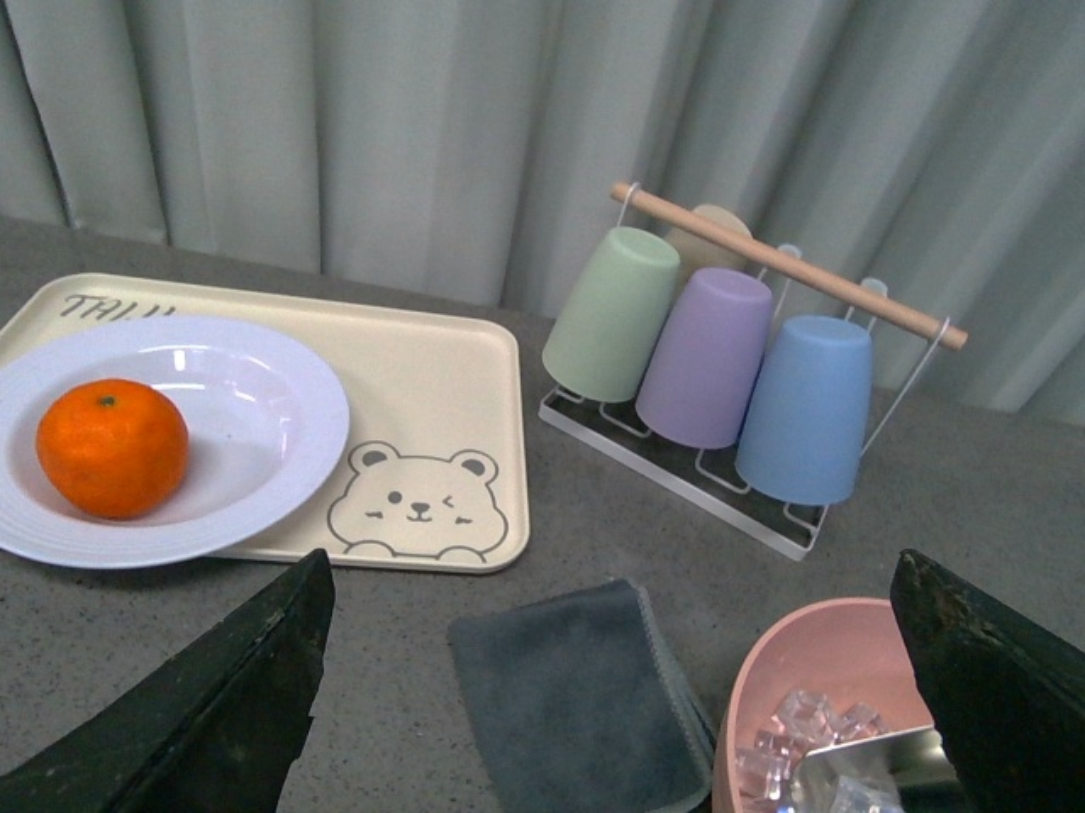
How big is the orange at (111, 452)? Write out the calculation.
True size ~ 7.8 cm
Edge pixels: (111, 380), (111, 519)
Apparent size = 519 - 380 = 139 px
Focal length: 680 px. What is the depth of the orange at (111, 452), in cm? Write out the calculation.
Depth = focal length * true size / apparent size = 680 * 7.8 / 139 = 38.2 cm
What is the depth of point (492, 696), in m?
0.352
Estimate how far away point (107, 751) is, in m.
0.062
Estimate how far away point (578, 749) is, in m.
0.340
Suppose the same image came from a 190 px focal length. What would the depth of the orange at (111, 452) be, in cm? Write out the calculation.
Depth = focal length * true size / apparent size = 190 * 7.8 / 139 = 10.7 cm
